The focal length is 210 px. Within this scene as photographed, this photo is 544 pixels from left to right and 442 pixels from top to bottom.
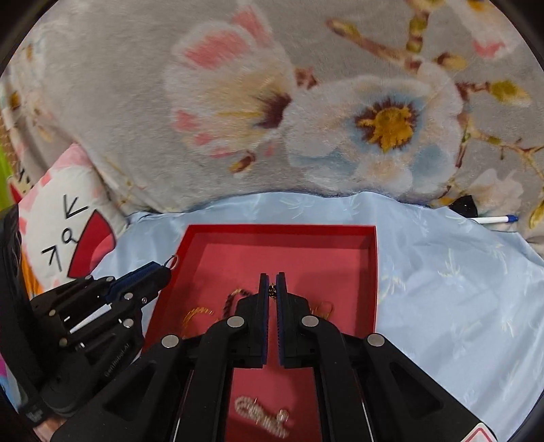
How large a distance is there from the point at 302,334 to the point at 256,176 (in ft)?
0.859

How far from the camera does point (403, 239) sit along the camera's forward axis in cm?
22.5

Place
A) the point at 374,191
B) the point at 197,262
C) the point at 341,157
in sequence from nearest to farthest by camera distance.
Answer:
the point at 341,157
the point at 374,191
the point at 197,262

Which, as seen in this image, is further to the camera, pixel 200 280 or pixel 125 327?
pixel 200 280

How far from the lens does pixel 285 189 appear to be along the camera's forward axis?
32.1 cm

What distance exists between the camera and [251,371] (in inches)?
7.50

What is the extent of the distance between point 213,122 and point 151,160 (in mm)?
161

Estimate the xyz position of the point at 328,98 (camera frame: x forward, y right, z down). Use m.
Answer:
(0.172, 0.053, -0.127)

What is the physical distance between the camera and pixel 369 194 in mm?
264

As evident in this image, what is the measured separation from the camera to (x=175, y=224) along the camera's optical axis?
1.297ft

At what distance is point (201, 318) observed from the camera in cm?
24.4

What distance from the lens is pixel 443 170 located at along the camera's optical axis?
0.197m

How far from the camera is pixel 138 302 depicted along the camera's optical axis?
4.59 inches

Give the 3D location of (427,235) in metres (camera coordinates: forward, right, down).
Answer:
(0.219, 0.199, 0.009)

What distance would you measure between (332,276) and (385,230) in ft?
0.298

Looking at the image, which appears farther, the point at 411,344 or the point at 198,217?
the point at 198,217

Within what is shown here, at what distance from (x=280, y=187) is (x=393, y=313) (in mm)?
237
